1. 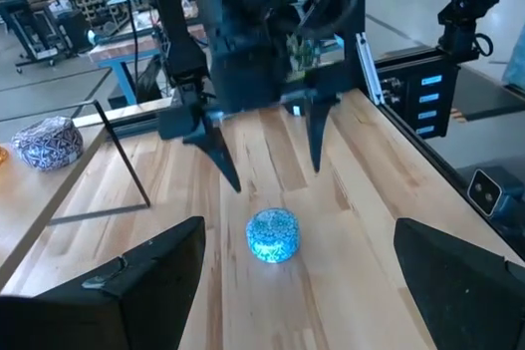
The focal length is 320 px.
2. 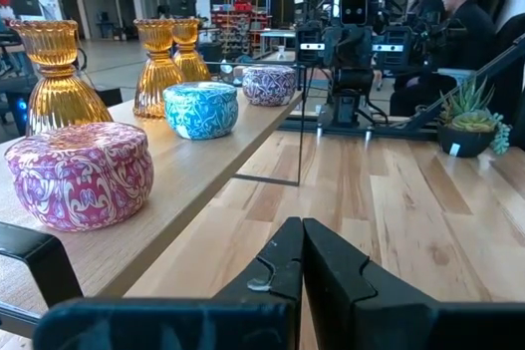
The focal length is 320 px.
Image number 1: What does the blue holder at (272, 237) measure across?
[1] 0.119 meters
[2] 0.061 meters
[2]
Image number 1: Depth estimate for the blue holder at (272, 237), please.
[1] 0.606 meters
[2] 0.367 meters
[2]
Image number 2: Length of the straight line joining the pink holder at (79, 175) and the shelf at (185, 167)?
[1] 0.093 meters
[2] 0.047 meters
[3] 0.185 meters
[1]
